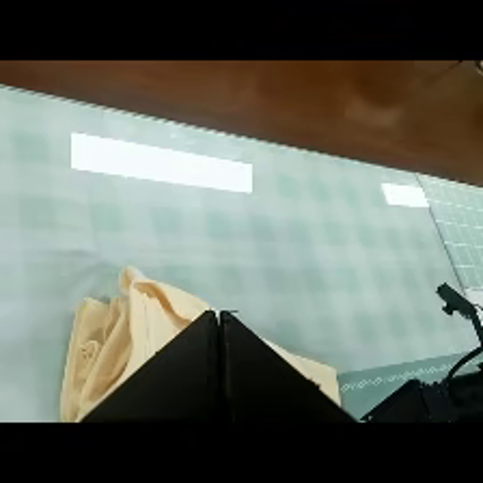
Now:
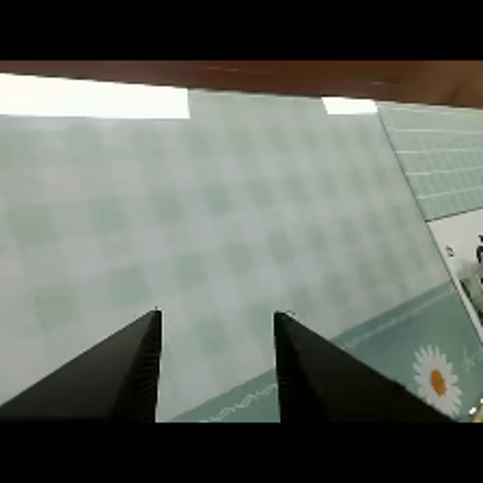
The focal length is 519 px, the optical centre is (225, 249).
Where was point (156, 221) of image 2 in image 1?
[206, 236]
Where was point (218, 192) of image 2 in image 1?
[263, 224]
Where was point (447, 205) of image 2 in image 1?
out of view
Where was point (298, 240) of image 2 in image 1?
[331, 278]
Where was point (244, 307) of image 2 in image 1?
[274, 323]
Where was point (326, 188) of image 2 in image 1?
[363, 240]
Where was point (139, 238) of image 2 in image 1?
[189, 247]
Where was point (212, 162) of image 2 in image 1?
[260, 199]
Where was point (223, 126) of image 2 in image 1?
[273, 172]
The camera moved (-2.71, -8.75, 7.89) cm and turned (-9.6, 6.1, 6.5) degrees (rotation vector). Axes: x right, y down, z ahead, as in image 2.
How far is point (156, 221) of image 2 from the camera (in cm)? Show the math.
In image 1: (206, 236)
Lens distortion: small
Corrected for the turn = (206, 236) rotated by (9.6, -6.1, -6.5) degrees = (143, 153)
Disparity in y = 153 - 221 = -68 px
Pixels from centre = 153 - 249 = -96 px
Depth = (focal length * move down - pixels from centre * move ahead) / disparity = (519 * (-8.75) - (-96) * 7.89) / (-68) = (-4541.25 - (-757.44)) / (-68) = -3783.81 / (-68) = 55.6 cm
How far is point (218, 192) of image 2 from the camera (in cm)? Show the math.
In image 1: (263, 224)
Lens distortion: small
Corrected for the turn = (263, 224) rotated by (9.6, -6.1, -6.5) degrees = (200, 134)
Disparity in y = 134 - 192 = -58 px
Pixels from centre = 134 - 249 = -115 px
Depth = (focal length * move down - pixels from centre * move ahead) / disparity = (519 * (-8.75) - (-115) * 7.89) / (-58) = (-4541.25 - (-907.35)) / (-58) = -3633.9 / (-58) = 62.7 cm
